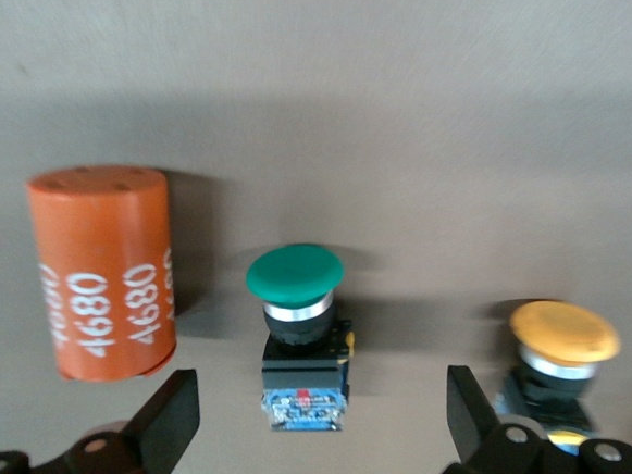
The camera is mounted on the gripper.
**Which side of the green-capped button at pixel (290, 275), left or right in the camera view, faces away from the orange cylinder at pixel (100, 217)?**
right

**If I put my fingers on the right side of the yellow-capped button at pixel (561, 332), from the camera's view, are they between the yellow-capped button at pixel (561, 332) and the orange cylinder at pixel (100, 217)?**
no

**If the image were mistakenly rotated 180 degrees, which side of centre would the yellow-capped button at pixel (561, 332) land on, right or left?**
left

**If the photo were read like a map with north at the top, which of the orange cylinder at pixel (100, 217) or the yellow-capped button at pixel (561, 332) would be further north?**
the orange cylinder

